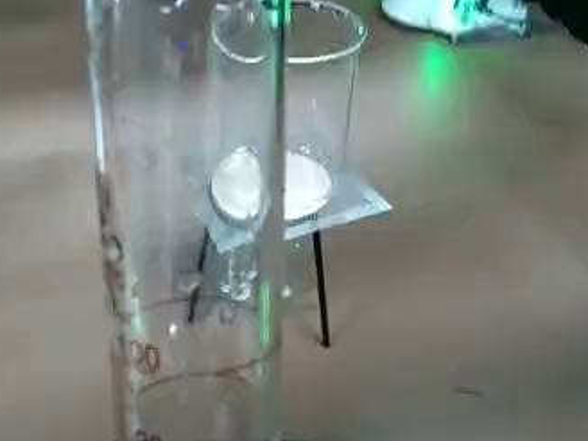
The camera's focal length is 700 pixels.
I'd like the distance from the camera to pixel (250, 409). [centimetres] 11.8 centimetres or so.
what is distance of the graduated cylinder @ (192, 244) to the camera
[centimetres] 10.9 centimetres, roughly.
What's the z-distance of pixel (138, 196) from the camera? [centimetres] 10.7 centimetres.
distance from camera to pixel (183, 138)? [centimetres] 10.4 centimetres from the camera.
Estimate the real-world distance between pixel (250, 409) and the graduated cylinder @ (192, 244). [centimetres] I get 3.1 centimetres.
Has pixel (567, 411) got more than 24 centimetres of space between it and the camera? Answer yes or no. Yes
